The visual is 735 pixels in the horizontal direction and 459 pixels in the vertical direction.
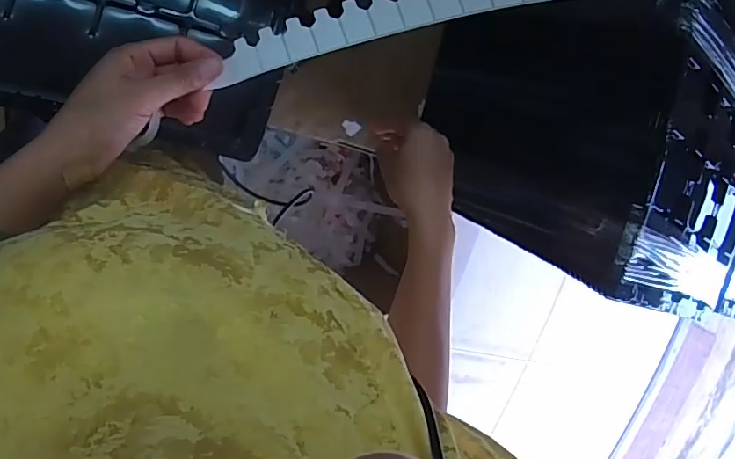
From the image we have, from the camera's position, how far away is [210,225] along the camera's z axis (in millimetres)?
325

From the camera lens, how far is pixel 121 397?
0.209 metres

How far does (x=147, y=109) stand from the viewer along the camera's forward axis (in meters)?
0.331

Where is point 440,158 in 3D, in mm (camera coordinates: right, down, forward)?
(72, -69, 523)

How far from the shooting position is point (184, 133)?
479mm

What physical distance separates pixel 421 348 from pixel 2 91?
44.0 centimetres

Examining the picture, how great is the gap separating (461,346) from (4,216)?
192.0 cm

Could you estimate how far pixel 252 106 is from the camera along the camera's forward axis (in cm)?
50.8

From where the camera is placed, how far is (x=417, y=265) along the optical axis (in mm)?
506

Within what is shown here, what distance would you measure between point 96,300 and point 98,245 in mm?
36

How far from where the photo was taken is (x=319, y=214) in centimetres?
128.6

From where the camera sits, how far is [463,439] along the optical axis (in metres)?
0.308

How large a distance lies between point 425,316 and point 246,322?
26.9cm

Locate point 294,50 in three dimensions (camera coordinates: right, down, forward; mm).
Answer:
(-44, -121, 350)

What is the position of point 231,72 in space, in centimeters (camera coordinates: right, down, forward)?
(-8.8, -11.0, 35.7)

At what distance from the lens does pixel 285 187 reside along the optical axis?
1.248m
